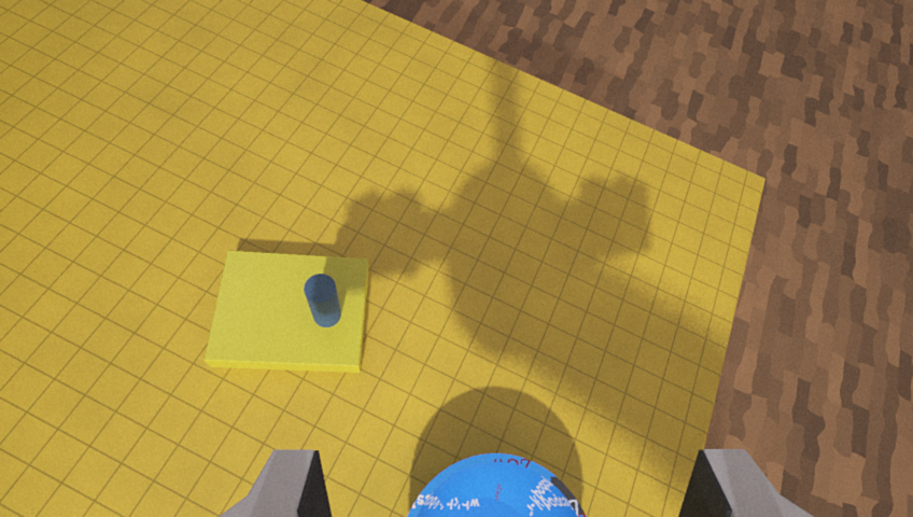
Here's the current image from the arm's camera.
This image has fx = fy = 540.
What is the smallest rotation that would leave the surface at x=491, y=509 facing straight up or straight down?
approximately 0°
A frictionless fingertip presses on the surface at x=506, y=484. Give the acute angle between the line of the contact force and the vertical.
approximately 59°
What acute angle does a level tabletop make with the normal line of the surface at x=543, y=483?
approximately 9°
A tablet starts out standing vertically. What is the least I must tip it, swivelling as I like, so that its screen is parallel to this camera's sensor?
approximately 64°
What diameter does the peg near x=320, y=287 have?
approximately 14 millimeters
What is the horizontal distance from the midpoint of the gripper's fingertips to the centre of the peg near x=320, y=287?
approximately 105 millimeters
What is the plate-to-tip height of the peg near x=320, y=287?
approximately 35 millimeters
